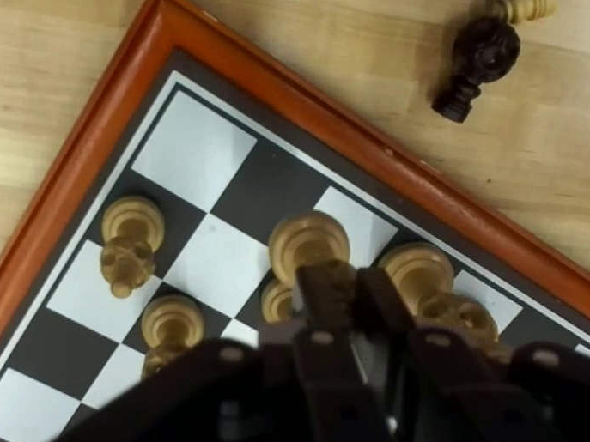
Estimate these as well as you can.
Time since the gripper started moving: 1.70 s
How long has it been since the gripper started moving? 1.70 seconds
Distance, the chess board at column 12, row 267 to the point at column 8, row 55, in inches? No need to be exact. 4 inches
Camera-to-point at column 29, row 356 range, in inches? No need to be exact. 11 inches
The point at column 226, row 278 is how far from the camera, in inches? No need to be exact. 12 inches
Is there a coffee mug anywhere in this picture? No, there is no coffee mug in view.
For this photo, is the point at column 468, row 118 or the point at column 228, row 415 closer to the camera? The point at column 228, row 415
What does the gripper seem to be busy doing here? Moving a chess piece
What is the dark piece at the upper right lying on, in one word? Table
